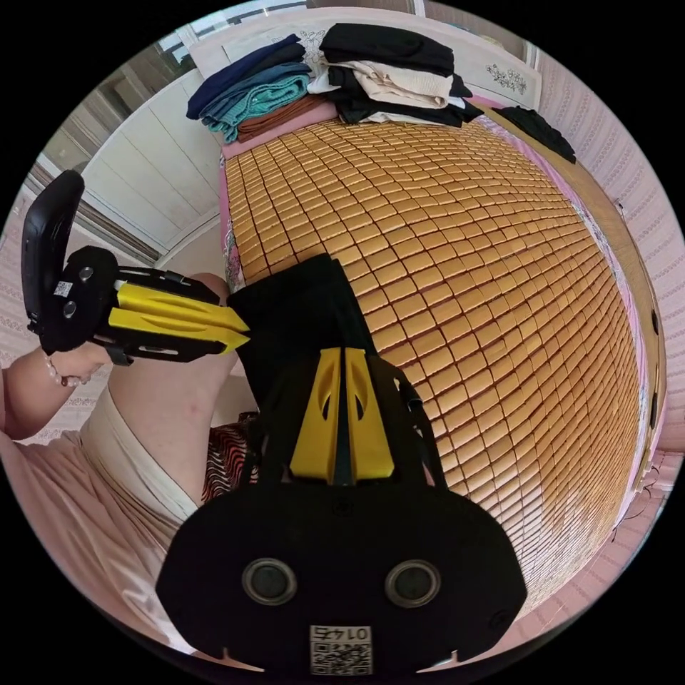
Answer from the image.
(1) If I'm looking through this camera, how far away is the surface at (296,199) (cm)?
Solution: 28
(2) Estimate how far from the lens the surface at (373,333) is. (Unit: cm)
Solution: 23
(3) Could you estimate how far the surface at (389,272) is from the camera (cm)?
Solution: 24
